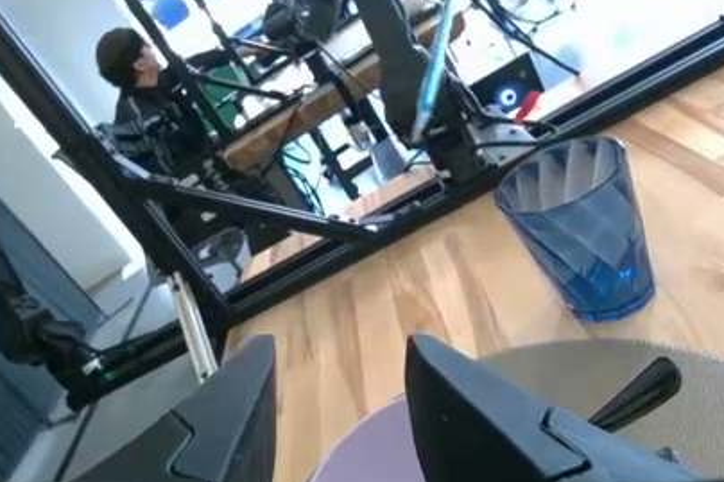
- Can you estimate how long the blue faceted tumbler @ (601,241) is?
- It's 13.3 centimetres long.
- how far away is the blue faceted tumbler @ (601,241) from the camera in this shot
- 38.5 centimetres from the camera.
